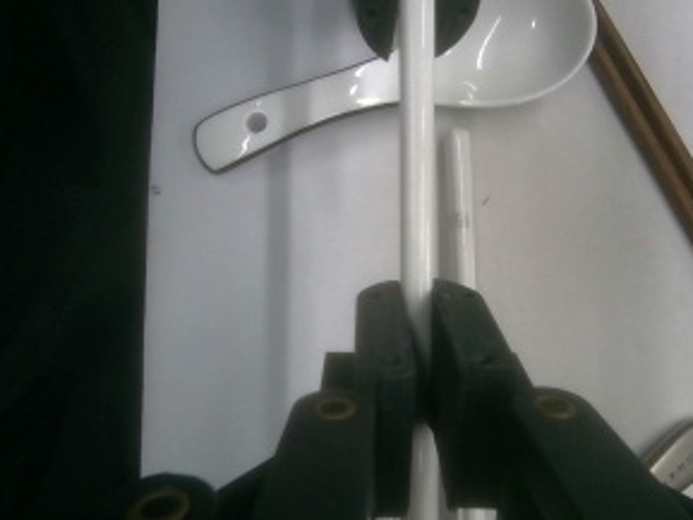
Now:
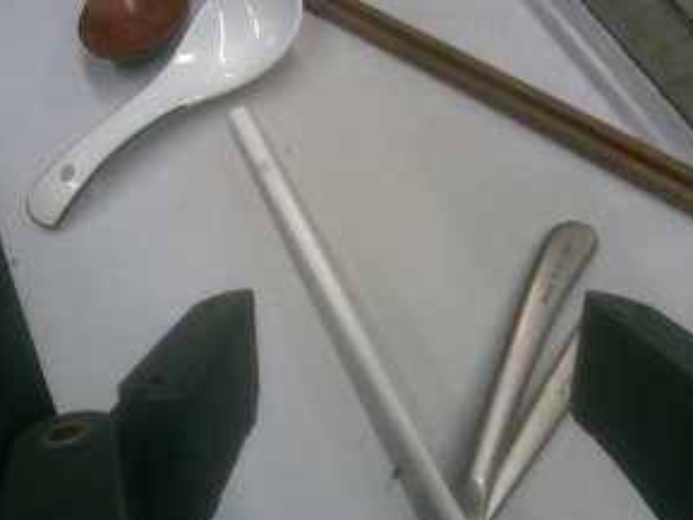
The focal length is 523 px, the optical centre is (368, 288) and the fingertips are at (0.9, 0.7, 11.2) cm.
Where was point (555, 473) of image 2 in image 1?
out of view
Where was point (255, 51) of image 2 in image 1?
[512, 73]
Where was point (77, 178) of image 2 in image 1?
[267, 133]
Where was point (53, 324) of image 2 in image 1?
[175, 281]
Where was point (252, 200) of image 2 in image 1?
[430, 248]
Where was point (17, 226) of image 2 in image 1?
[174, 149]
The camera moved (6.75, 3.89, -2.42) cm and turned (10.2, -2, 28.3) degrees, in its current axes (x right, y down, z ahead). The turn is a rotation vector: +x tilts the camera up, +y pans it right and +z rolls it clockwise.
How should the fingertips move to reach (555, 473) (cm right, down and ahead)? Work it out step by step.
Match in image 1: out of view, so can't triangulate
Depth ≈ 17.0 cm
Right of the camera = (x − centre x) × depth ÷ focal length = (555 − 368) × 17.0 ÷ 523 = 6.1 cm
Down from the camera = (y − centre y) × depth ÷ focal length = (473 − 288) × 17.0 ÷ 523 = 6.0 cm
From the fingertips = (right, down, depth) − fingertips = (6.1, 6.0, 17.0) − (0.9, 0.7, 11.2) = (5.2, 5.3, 5.8) cm
Between the fingers? no
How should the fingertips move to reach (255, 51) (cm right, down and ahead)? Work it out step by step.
Match in image 1: (512, 73)
Lens distortion: small
Corrected for the turn = (512, 73) rotated by (-10.2, 2, -28.3) degrees = (430, 128)
Parallax in x = 430 − 255 = 175 px
Pixels from centre = 430 − 368 = 62 px
Depth = (focal length × move right − pixels from centre × move ahead) ÷ parallax = (523 × 6.75 − 62 × (-2.42)) ÷ 175 = (3530.25 − (-150.04)) ÷ 175 = 3680.29 ÷ 175 = 21.0 cm
Right of the camera = (x − centre x) × depth ÷ focal length = (255 − 368) × 21.0 ÷ 523 = -4.5 cm
Down from the camera = (y − centre y) × depth ÷ focal length = (51 − 288) × 21.0 ÷ 523 = -9.5 cm
From the fingertips = (right, down, depth) − fingertips = (-4.5, -9.5, 21.0) − (0.9, 0.7, 11.2) = (-5.4, -10.2, 9.8) cm
Between the fingers? no
